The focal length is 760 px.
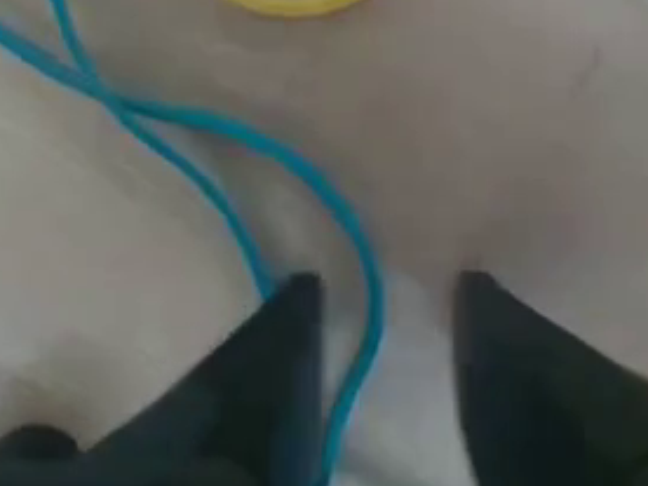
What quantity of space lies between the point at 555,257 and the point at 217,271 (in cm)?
3.9

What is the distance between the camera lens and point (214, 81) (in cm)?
8.1

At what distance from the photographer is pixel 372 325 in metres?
0.09

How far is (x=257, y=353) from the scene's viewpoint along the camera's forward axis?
0.08m

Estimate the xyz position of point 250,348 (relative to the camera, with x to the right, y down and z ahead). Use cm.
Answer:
(-0.8, 1.1, 8.0)

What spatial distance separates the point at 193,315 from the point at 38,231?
0.02 m

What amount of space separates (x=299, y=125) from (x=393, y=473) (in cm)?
4.9

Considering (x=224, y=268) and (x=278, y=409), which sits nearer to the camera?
(x=278, y=409)

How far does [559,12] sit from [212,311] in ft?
0.17

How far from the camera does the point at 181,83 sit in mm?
81

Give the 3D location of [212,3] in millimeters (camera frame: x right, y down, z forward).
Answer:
(-12, -25, 78)

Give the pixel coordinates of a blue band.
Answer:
(186, 127)

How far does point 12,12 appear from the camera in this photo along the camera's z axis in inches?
3.07

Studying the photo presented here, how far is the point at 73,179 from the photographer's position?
82 mm

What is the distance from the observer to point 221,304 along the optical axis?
0.09 m

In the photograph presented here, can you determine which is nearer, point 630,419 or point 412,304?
point 630,419

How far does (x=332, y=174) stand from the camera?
8.6 cm
